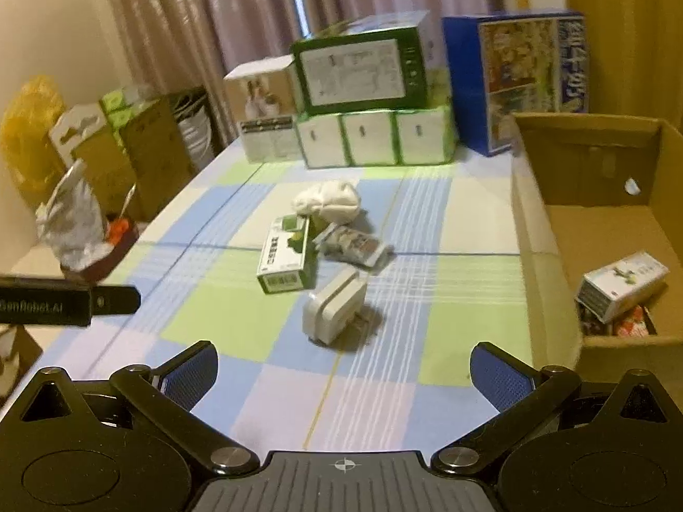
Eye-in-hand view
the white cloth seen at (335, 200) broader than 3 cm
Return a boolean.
True

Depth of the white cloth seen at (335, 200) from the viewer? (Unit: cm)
47.2 cm.

